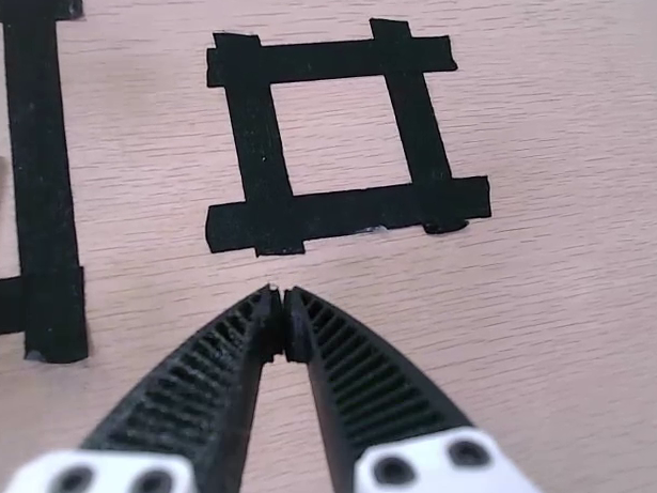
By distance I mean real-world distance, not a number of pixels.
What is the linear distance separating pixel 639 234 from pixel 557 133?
0.057 meters

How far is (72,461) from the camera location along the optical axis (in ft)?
0.246

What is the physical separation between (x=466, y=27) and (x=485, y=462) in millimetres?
207

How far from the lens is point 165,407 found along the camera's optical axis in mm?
89

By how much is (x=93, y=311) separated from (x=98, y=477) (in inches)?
4.02

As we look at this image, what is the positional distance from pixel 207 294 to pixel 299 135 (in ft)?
0.242

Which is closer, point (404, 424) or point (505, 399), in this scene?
point (404, 424)

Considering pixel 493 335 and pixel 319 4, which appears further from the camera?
pixel 319 4

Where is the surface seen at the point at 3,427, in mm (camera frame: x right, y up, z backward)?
(-101, -56, -150)

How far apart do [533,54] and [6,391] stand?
25.4 centimetres

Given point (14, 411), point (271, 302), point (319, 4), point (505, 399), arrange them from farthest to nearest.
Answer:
point (319, 4), point (505, 399), point (14, 411), point (271, 302)

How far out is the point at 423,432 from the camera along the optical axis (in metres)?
0.084

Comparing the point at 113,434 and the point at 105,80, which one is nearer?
the point at 113,434

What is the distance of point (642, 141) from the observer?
22.9 cm

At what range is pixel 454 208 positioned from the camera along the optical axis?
7.92 inches

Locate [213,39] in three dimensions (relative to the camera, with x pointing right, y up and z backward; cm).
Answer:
(-4.8, 8.6, -20.1)

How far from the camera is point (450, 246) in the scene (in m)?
0.196

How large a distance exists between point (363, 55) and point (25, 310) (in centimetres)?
16.5

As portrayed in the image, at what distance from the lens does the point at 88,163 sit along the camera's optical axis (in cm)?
17.7

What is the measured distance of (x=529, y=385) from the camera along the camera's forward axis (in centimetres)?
18.6

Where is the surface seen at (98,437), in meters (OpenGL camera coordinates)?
(-0.039, -0.032, -0.082)

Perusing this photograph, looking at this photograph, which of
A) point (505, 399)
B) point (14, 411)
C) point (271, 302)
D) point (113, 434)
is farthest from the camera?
point (505, 399)

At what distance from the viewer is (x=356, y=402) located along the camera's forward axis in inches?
3.56
